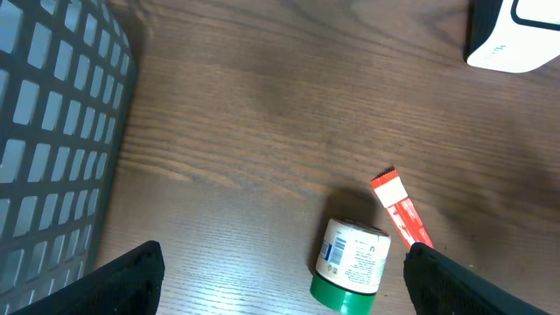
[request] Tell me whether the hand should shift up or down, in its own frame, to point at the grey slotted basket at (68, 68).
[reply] up
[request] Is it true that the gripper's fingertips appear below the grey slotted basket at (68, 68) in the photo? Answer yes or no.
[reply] yes
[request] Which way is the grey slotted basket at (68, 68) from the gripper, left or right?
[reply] left
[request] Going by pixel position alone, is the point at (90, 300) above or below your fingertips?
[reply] below
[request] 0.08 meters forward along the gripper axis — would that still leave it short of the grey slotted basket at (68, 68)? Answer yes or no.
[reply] yes
